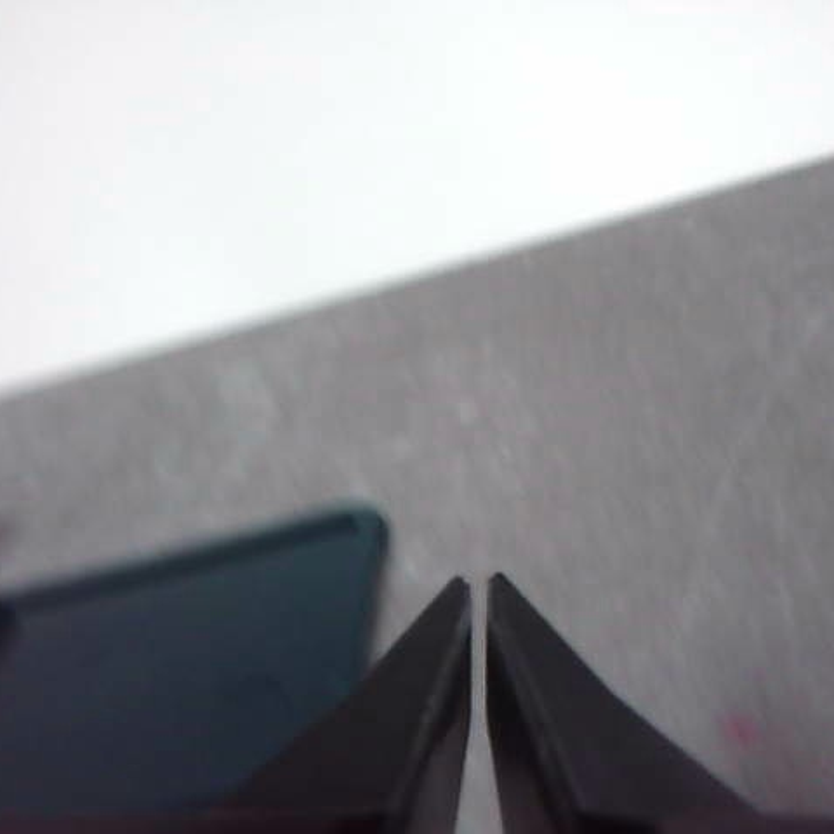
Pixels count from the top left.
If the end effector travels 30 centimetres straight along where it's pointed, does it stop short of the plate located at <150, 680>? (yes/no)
No.
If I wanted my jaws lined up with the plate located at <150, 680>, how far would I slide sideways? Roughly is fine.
14 centimetres to the left.
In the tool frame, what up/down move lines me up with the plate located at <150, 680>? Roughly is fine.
16 centimetres down.
